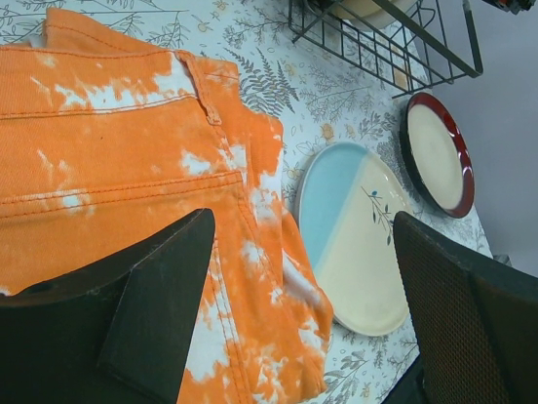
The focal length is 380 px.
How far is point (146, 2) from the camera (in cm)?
31.6
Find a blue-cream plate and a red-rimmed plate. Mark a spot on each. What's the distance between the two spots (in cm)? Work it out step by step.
Blue-cream plate: pixel (351, 228), depth: about 40.9 cm
Red-rimmed plate: pixel (439, 155), depth: about 61.1 cm
Gap in the image plane: about 18.7 cm
Depth gap = 61.1 - 40.9 = 20.2 cm
Total distance = sqrt(gap in the image plane^2 + depth gap^2) = sqrt(18.7^2 + 20.2^2) = 27.5 cm
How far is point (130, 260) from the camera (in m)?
0.09
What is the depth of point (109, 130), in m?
0.23
